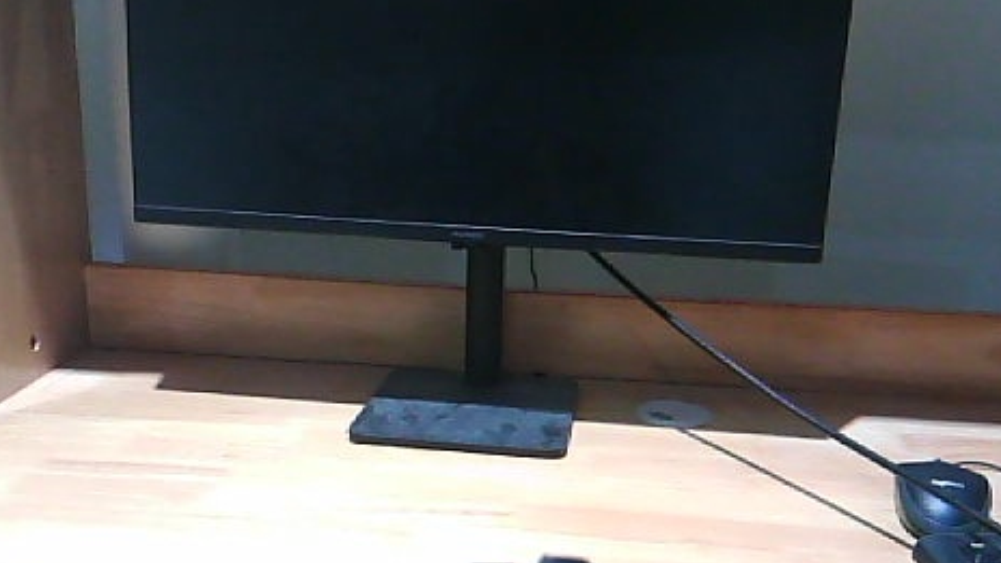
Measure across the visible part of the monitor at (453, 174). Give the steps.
Real span: about 53.1 cm
Edge pixels: (134, 174), (829, 174)
Apparent span = 829 - 134 = 695 px
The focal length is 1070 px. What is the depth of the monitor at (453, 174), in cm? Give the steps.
Distance from the camera = focal length * real span / apparent span = 1070 * 53.1 / 695 = 81.8 cm
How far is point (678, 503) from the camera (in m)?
0.75
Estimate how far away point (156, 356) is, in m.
1.01
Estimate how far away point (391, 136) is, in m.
0.82
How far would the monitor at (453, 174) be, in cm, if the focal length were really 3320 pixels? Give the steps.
Distance from the camera = focal length * real span / apparent span = 3320 * 53.1 / 695 = 253.7 cm
